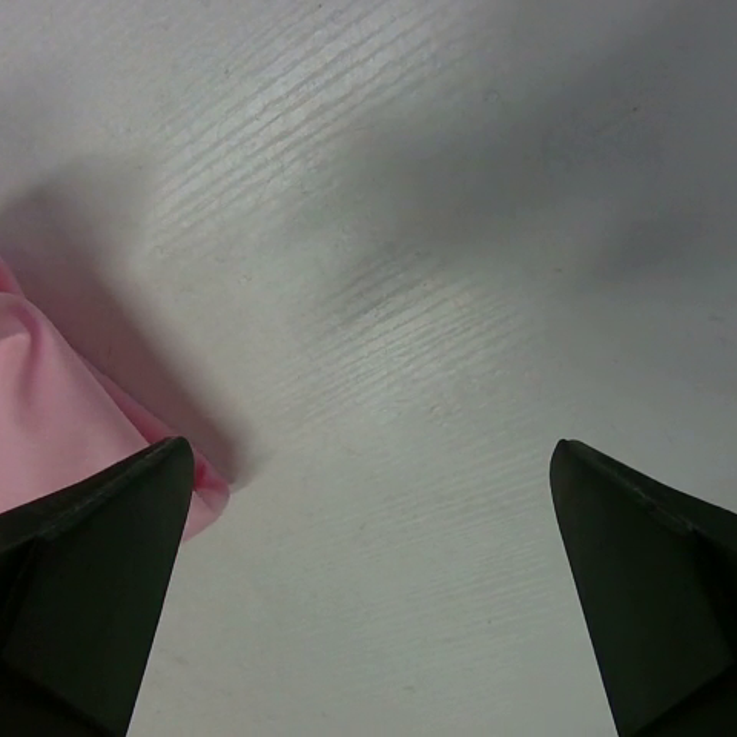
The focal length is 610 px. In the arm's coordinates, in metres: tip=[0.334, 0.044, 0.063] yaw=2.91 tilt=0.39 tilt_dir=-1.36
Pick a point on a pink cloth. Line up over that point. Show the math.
Pink cloth: at (0, 418)
Where the gripper would land: (393, 337)
Gap right in the image ≈ -0.130 m
Gap up in the image ≈ -0.028 m
Image right, in the arm's axes = (cos(yaw), sin(yaw)) = (cos(2.91), sin(2.91)) = (-0.973, 0.230)
Image up, in the arm's axes = (-sin(yaw), cos(yaw)) = (-0.230, -0.973)
Move = gap right · image right + gap up · image up = -0.130 · (-0.973, 0.230) + (-0.028) · (-0.230, -0.973) = (0.133, -0.003) m
New position = tip + move = (0.334, 0.044) + (0.133, -0.003) = (0.467, 0.041) m
Length of the move = √(0.133² + (-0.003)²) = 0.133 m
Lined up before moving (within 0.02 m)? 0.133 ≥ 0.02, so no
